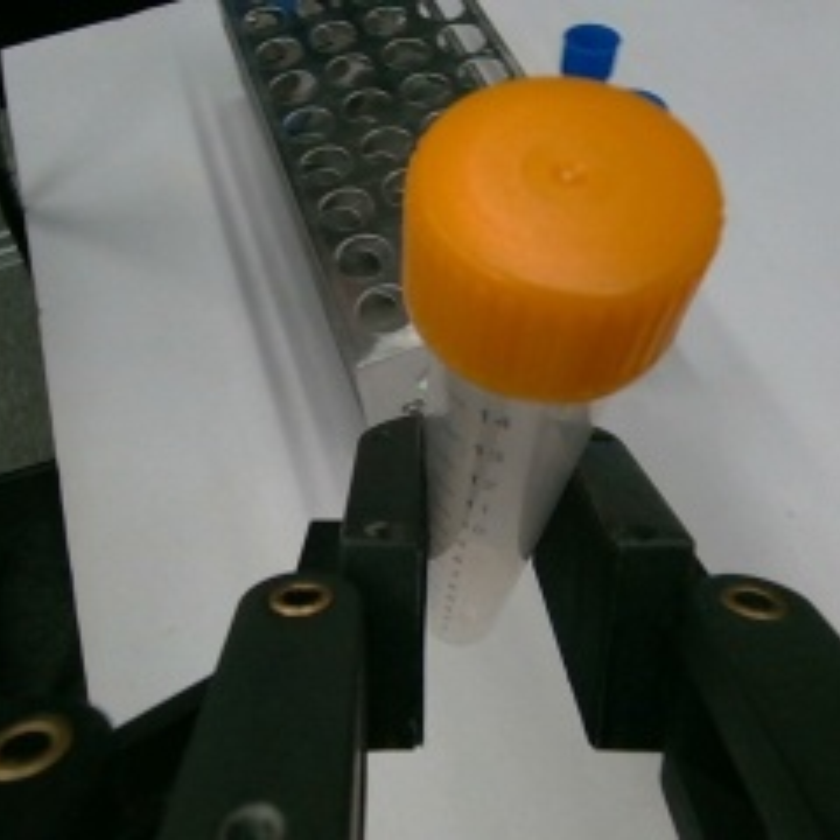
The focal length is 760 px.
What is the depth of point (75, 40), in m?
0.439
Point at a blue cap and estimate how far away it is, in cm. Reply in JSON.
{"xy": [589, 57], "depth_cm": 21.3}
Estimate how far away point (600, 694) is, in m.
0.079
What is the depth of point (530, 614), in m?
0.264
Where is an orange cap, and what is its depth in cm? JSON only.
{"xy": [561, 183], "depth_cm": 4.8}
